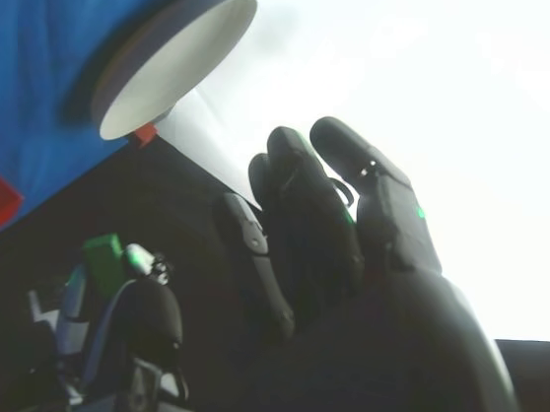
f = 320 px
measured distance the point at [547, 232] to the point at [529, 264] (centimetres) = 9.0
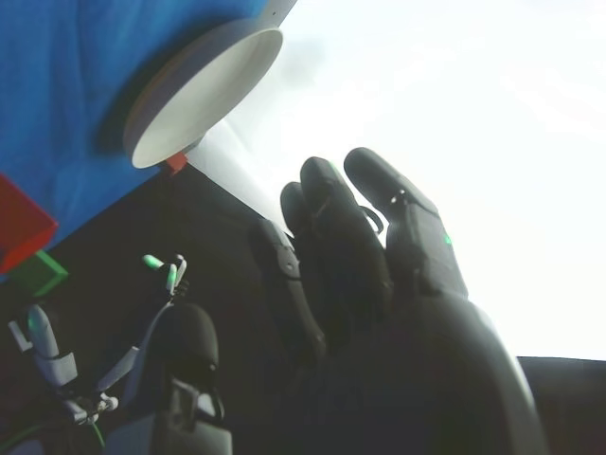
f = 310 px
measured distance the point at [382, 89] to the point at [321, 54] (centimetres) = 9.2
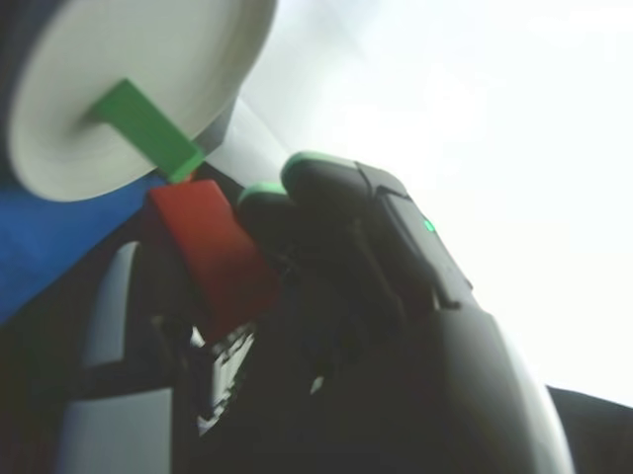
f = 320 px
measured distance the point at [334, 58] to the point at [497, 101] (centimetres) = 16.2
